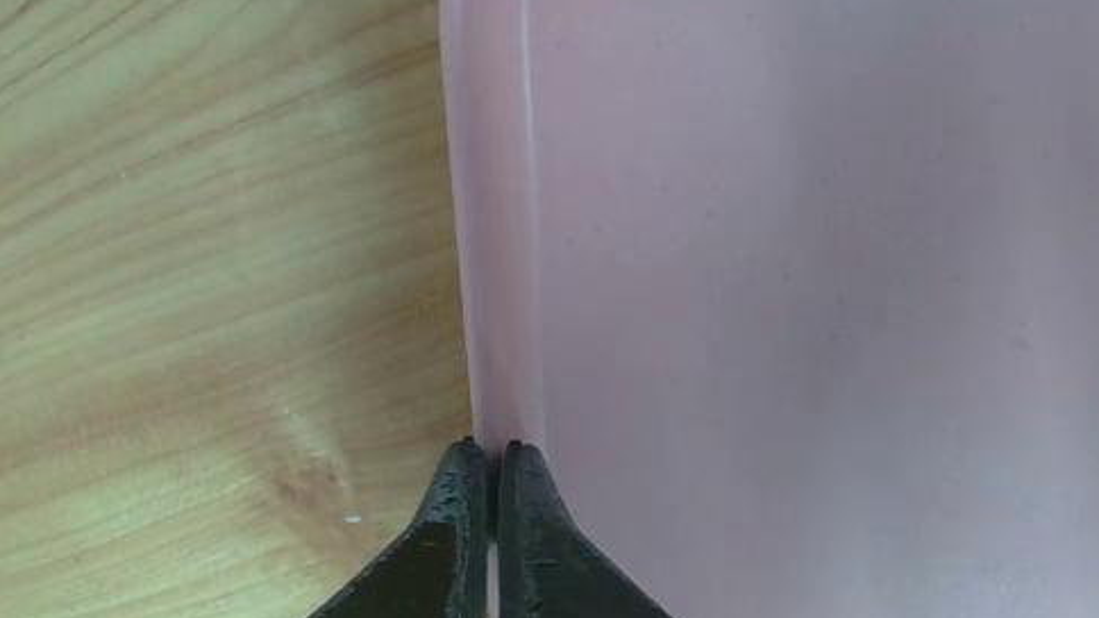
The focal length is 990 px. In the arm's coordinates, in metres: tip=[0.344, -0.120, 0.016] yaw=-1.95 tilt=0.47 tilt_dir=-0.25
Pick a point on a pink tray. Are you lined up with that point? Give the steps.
Pink tray: pixel (952, 80)
Going straight down, the gripper lands at: (499, 441)
Gap right in the image ≈ 0.059 m
Gap up in the image ≈ 0.058 m
Image right, in the arm's axes = (cos(yaw), sin(yaw)) = (cos(-1.95), sin(-1.95)) = (-0.370, -0.929)
Image up, in the arm's axes = (-sin(yaw), cos(yaw)) = (0.929, -0.370)
Move = gap right × image right + gap up × image up = 0.059 × (-0.370, -0.929) + 0.058 × (0.929, -0.370) = (0.032, -0.076) m
Goal = tip + move = (0.344, -0.120) + (0.032, -0.076) = (0.376, -0.196) m
Distance to move = √(0.032² + (-0.076)²) = 0.082 m
Lined up (within 0.02 m)? 0.082 ≥ 0.02, so no
